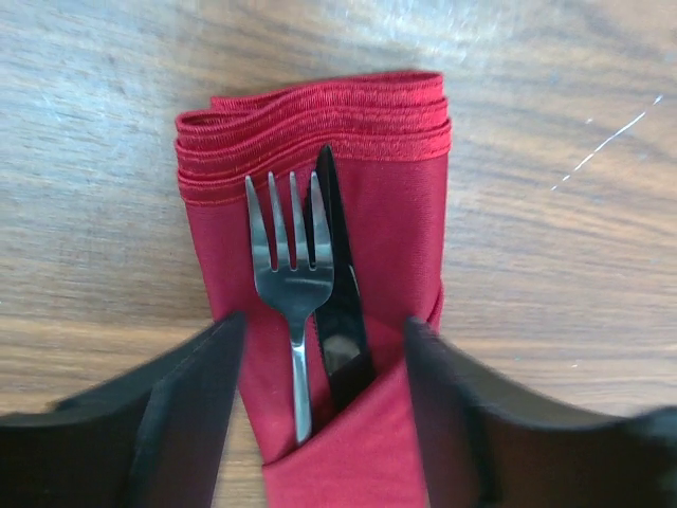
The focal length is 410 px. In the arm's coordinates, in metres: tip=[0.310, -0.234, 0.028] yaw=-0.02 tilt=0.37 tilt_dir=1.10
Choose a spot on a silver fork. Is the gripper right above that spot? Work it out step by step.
Silver fork: pixel (294, 290)
Spot straight below the gripper: (322, 325)
Error right in the image: about -0.009 m
Error up in the image: about 0.018 m
Image right, in the arm's axes = (cos(yaw), sin(yaw)) = (cos(-0.02), sin(-0.02)) = (1.000, -0.020)
Image up, in the arm's axes = (-sin(yaw), cos(yaw)) = (0.020, 1.000)
Move = error right * image right + error up * image up = -0.009 * (1.000, -0.020) + 0.018 * (0.020, 1.000) = (-0.009, 0.018) m
New position = tip + move = (0.310, -0.234) + (-0.009, 0.018) = (0.301, -0.216) m
Length of the move = sqrt((-0.009)^2 + 0.018^2) = 0.02012 m
Lined up (within 0.02 m)? 0.02012 >= 0.02, so no
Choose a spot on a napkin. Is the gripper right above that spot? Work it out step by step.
Napkin: pixel (384, 122)
Spot straight below the gripper: (322, 325)
Error right in the image: about 0.018 m
Error up in the image: about 0.071 m
Image right, in the arm's axes = (cos(yaw), sin(yaw)) = (cos(-0.02), sin(-0.02)) = (1.000, -0.020)
Image up, in the arm's axes = (-sin(yaw), cos(yaw)) = (0.020, 1.000)
Move = error right * image right + error up * image up = 0.018 * (1.000, -0.020) + 0.071 * (0.020, 1.000) = (0.019, 0.071) m
New position = tip + move = (0.310, -0.234) + (0.019, 0.071) = (0.329, -0.163) m
Length of the move = sqrt(0.019^2 + 0.071^2) = 0.073 m
Lined up (within 0.02 m)? 0.073 >= 0.02, so no
